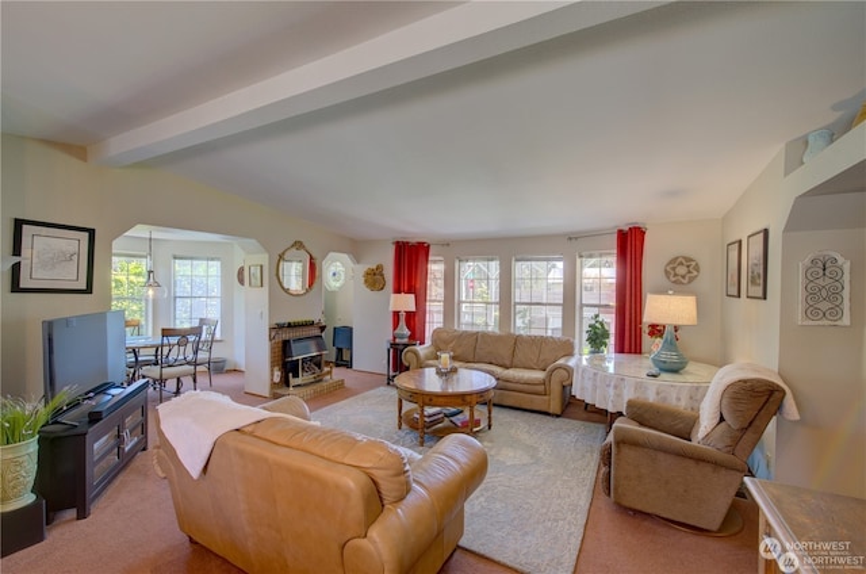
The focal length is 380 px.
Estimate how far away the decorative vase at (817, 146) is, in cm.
212.9
